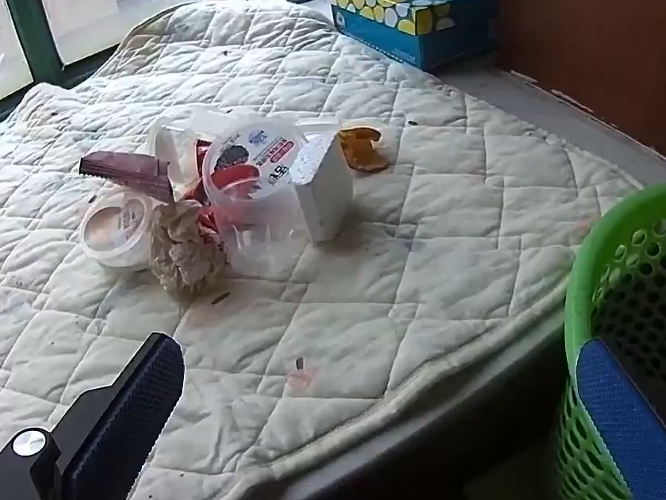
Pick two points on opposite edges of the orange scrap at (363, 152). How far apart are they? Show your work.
Actual span: about 4.4 cm
Edges: (355, 126), (370, 173)
Apparent span = sqrt((370 - 355)^2 + (173 - 126)^2) = 49 px
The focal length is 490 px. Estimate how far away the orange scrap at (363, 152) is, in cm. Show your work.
Depth = focal length * actual span / apparent span = 490 * 4.4 / 49 = 44.0 cm
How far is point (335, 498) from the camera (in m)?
0.236
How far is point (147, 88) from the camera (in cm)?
61.5
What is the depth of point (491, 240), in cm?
35.2
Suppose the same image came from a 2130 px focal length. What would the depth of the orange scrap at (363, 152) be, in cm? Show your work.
Depth = focal length * actual span / apparent span = 2130 * 4.4 / 49 = 191.3 cm
